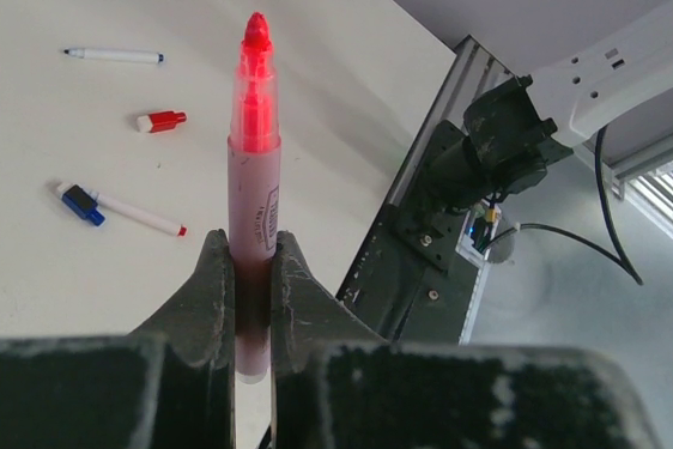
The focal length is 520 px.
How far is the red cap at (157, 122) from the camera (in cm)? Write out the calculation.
Real span ≈ 4.2 cm
Edges: (137, 125), (185, 118)
Apparent span = √((185 - 137)² + (125 - 118)²) = 49 px
Depth = focal length · real span / apparent span = 520 · 4.2 / 49 = 44.6 cm
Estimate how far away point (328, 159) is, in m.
0.52
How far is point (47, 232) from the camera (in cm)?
36.1
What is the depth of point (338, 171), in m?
0.52
